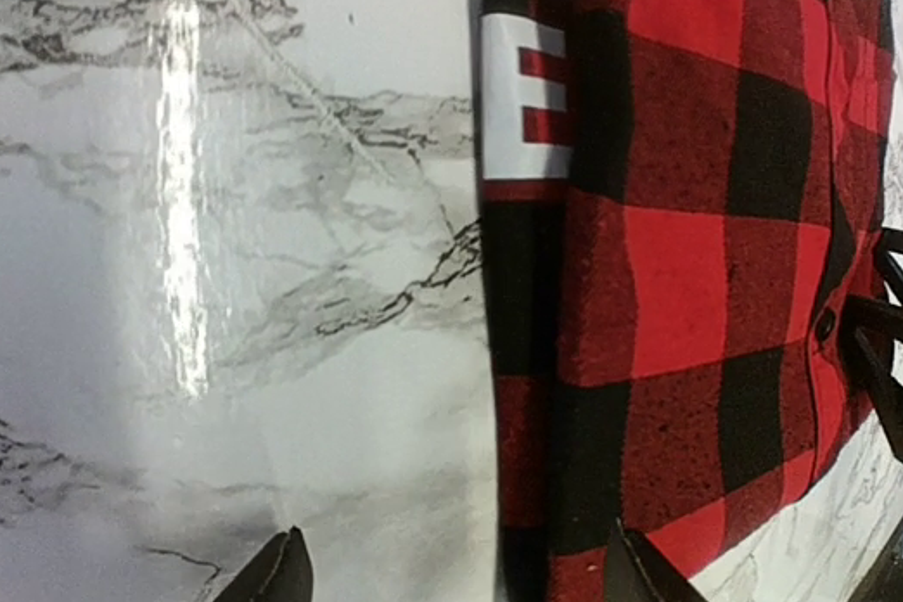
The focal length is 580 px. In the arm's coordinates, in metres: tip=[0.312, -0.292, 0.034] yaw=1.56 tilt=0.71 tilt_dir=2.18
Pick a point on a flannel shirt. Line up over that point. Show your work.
Flannel shirt: pixel (685, 196)
Going straight down, the gripper lands at: (386, 508)
Gap right in the picture ≈ 0.072 m
Gap up in the picture ≈ 0.066 m
Picture right, in the arm's axes = (cos(yaw), sin(yaw)) = (cos(1.56), sin(1.56)) = (0.011, 1.000)
Picture up, in the arm's axes = (-sin(yaw), cos(yaw)) = (-1.000, 0.011)
Move = gap right × picture right + gap up × picture up = 0.072 × (0.011, 1.000) + 0.066 × (-1.000, 0.011) = (-0.065, 0.073) m
Target = tip + move = (0.312, -0.292) + (-0.065, 0.073) = (0.247, -0.219) m
Distance to move = √((-0.065)² + 0.073²) = 0.098 m
Lined up already (within 0.02 m)? 0.098 ≥ 0.02, so no
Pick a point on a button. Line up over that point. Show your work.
Button: pixel (827, 320)
Going straight down, the gripper lands at: (386, 508)
Gap right in the picture ≈ 0.177 m
Gap up in the picture ≈ 0.023 m
Picture right, in the arm's axes = (cos(yaw), sin(yaw)) = (cos(1.56), sin(1.56)) = (0.011, 1.000)
Picture up, in the arm's axes = (-sin(yaw), cos(yaw)) = (-1.000, 0.011)
Move = gap right × picture right + gap up × picture up = 0.177 × (0.011, 1.000) + 0.023 × (-1.000, 0.011) = (-0.021, 0.177) m
Target = tip + move = (0.312, -0.292) + (-0.021, 0.177) = (0.291, -0.115) m
Distance to move = √((-0.021)² + 0.177²) = 0.178 m
Lined up already (within 0.02 m)? 0.178 ≥ 0.02, so no
